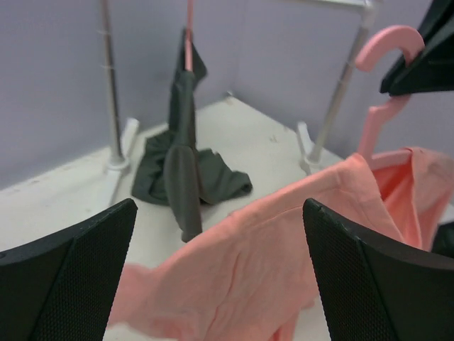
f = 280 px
After going 35 cm forward, am I still short of the dark grey garment seen at column 180, row 177? Write 1 for yes and 0 for no. 0
sideways move needed to align with the dark grey garment seen at column 180, row 177, in centimetres? left 6.8
